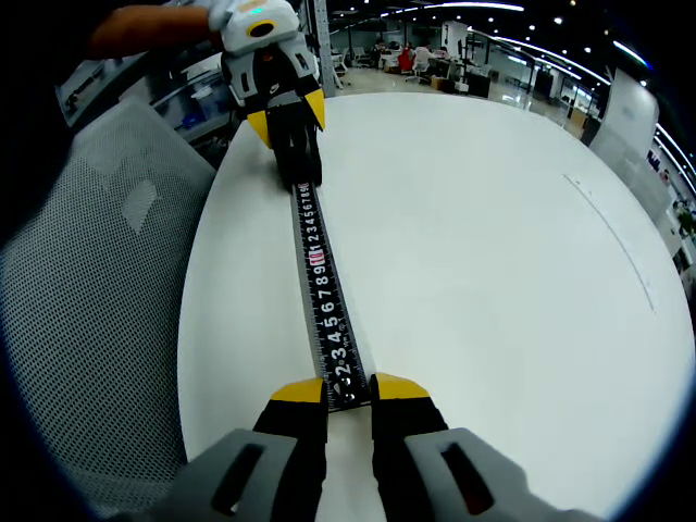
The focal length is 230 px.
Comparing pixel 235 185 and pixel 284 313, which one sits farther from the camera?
pixel 235 185

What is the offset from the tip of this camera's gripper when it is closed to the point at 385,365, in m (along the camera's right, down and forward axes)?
(0.016, -0.003, 0.006)

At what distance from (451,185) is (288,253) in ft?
0.611

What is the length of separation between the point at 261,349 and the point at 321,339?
0.046 meters

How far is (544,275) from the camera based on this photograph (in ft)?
0.512

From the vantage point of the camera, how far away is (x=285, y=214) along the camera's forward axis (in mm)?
213

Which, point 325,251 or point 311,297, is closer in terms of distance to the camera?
point 311,297

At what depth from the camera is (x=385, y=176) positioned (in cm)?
23.8

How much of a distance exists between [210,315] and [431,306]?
0.550 feet

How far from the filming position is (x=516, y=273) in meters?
0.160

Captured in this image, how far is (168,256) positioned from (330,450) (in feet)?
0.770

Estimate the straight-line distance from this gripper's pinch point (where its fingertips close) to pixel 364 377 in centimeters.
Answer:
1.2

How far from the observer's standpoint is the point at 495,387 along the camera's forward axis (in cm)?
11.4

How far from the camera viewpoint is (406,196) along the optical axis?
21.7 cm

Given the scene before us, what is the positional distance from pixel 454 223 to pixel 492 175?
0.127 metres

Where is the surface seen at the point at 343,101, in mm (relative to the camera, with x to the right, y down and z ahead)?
(-21, -395, 437)

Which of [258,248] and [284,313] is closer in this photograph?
[284,313]

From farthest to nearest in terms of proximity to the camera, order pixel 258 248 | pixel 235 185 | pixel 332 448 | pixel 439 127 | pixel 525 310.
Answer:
1. pixel 439 127
2. pixel 235 185
3. pixel 258 248
4. pixel 525 310
5. pixel 332 448

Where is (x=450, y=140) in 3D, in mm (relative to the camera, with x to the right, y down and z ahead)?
(154, -201, 296)

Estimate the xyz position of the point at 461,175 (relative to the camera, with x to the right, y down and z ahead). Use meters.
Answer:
(0.132, -0.113, 0.239)

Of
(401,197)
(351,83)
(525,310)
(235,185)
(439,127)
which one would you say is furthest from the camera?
(351,83)

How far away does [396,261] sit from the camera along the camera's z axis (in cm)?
17.4

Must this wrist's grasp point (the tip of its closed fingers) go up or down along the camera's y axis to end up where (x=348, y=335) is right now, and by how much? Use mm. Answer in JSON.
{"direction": "up", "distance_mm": 23}

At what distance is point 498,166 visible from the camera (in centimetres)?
25.5

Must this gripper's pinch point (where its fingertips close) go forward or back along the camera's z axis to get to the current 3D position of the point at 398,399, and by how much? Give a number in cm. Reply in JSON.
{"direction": "back", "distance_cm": 4.3}

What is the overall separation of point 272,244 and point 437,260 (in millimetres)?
139

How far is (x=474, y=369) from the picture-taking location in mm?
123
